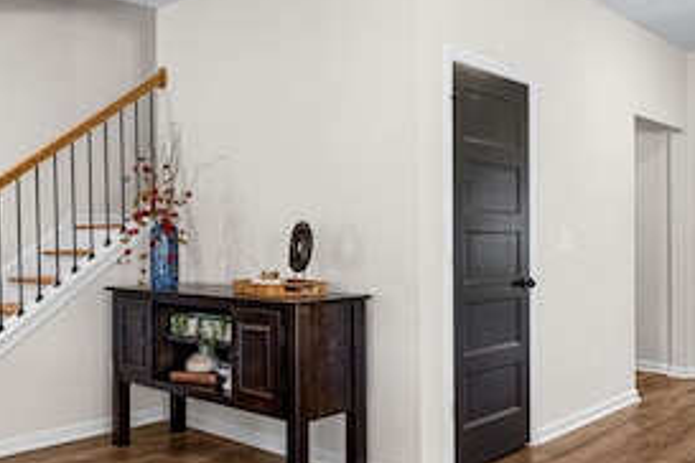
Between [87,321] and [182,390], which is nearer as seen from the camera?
[182,390]

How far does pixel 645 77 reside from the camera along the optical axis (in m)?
5.23

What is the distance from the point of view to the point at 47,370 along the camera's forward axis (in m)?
4.13

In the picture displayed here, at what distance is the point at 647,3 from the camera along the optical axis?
4663 mm

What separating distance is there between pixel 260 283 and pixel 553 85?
2082mm

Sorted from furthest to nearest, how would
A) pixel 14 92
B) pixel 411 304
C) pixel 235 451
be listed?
pixel 14 92 > pixel 235 451 > pixel 411 304

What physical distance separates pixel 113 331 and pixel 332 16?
2.10 meters

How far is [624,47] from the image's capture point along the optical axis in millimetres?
4979

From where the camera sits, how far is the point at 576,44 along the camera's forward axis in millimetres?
4448

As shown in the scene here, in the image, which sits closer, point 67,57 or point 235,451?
point 235,451

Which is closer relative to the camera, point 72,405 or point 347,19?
point 347,19

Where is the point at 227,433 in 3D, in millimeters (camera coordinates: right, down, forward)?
(-680, 1157, 4223)

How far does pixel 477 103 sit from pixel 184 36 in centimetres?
194

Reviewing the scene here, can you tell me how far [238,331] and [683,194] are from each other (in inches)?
159

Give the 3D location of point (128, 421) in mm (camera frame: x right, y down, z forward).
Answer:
(-1216, 1056, 4125)

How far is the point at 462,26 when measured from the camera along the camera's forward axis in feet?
11.6

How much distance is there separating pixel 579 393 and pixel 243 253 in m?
2.18

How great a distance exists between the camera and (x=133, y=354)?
399cm

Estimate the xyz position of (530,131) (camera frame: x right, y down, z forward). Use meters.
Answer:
(1.01, -0.55, 4.03)

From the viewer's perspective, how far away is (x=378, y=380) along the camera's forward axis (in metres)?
3.44

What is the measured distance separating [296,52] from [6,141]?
226 centimetres

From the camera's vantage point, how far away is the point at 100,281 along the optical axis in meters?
4.40

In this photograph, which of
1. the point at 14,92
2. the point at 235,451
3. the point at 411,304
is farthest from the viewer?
the point at 14,92
